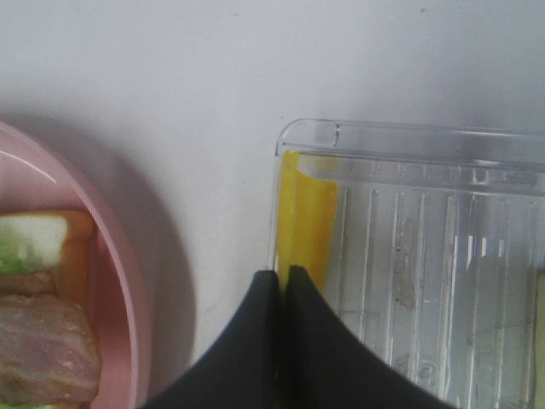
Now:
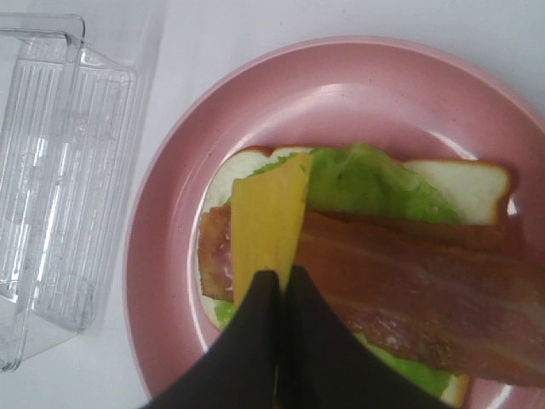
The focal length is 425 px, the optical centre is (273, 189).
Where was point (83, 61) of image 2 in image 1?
out of view
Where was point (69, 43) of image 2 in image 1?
out of view
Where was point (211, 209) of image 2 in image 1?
out of view
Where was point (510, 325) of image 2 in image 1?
[59, 355]
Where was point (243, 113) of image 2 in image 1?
out of view
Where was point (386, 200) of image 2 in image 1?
out of view
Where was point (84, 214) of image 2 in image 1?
out of view
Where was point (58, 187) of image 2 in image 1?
out of view
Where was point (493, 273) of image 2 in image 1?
[41, 312]
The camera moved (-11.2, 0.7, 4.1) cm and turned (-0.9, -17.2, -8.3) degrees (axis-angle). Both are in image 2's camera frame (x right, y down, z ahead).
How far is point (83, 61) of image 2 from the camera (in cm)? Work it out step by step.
In image 1: out of view, so can't triangulate
Depth ≈ 24.3 cm
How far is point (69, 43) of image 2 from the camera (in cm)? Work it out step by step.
In image 1: out of view, so can't triangulate
Depth ≈ 22.1 cm
